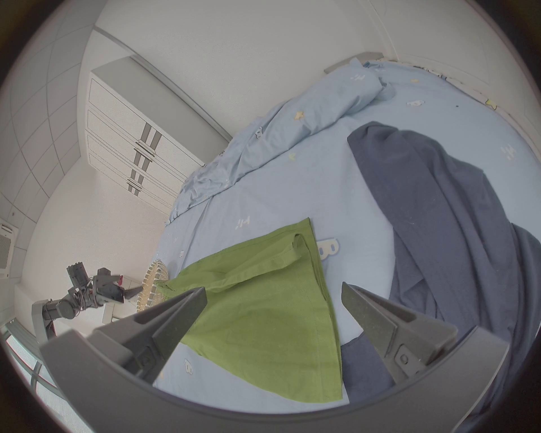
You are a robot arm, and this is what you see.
Please report the distance between the lens and pixel x=152, y=239. Give it in centimetres. No need to be exact.
Answer:
222 cm
Camera distance of pixel x=235, y=230 (centimetres)? No need to be exact.
Answer:
39 cm
What's the camera's distance to pixel x=178, y=307 (centimetres)? No need to be exact.
Answer:
6 cm
How far back from the lens is pixel x=254, y=329 (centimetres)? No need to be exact.
Answer:
18 cm
i need the depth for pixel x=235, y=280
Give it in centimetres. No need to be exact.
Answer:
19 cm
Depth of pixel x=228, y=245 from the viewer (centimetres)? No need to be exact.
Answer:
37 cm
